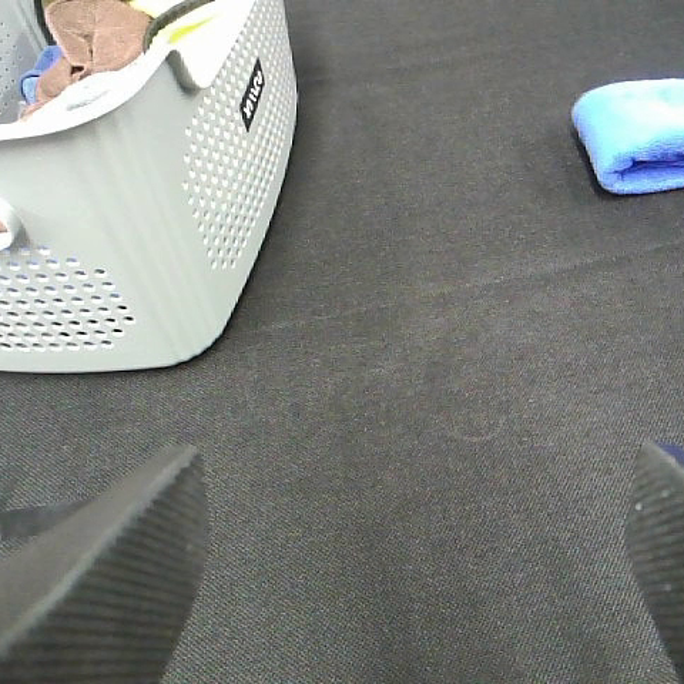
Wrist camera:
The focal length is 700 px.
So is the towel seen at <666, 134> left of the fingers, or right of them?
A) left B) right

B

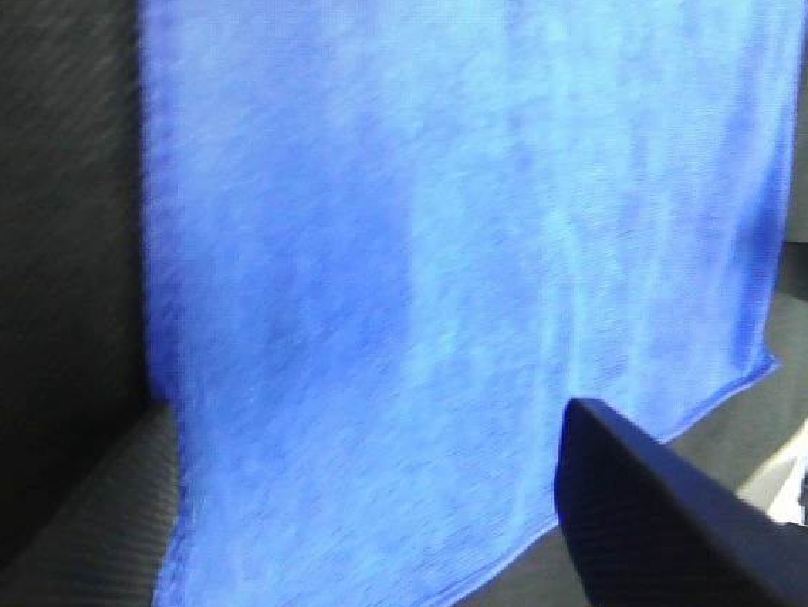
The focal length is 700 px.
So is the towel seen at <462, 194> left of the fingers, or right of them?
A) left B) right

B

